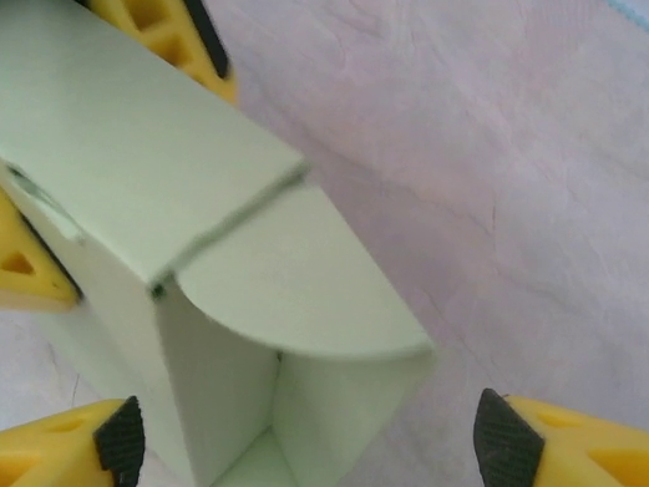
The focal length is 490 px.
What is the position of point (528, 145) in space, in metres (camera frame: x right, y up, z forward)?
(0.137, 0.066, 0.334)

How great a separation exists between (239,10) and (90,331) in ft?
1.156

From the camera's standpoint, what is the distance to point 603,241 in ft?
0.948

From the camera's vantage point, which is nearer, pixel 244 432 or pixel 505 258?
pixel 244 432

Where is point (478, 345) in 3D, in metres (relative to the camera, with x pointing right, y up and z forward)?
(0.075, -0.050, 0.241)

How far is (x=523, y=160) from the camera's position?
1.064 feet

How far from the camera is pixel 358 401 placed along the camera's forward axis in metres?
0.109

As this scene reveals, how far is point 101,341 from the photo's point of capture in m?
0.125

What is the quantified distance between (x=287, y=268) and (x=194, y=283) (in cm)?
1.5

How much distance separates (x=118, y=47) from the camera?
103 millimetres

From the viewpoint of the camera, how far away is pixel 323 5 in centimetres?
42.0

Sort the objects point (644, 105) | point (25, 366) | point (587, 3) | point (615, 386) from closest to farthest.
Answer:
1. point (25, 366)
2. point (615, 386)
3. point (644, 105)
4. point (587, 3)

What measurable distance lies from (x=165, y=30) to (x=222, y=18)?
0.308 meters

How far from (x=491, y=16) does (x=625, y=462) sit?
1.448 feet

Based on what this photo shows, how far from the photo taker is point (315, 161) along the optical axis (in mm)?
306

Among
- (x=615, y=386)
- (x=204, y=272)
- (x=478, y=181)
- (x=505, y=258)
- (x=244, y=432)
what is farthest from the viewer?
(x=478, y=181)

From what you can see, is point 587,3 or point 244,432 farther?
point 587,3

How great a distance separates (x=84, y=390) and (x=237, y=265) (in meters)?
0.172

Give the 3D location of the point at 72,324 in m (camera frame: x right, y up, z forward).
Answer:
(-0.074, -0.024, 0.139)

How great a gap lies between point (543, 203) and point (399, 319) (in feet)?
0.852

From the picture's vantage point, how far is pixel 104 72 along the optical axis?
98 millimetres

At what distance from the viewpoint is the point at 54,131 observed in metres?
0.087

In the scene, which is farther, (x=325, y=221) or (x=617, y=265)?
(x=617, y=265)
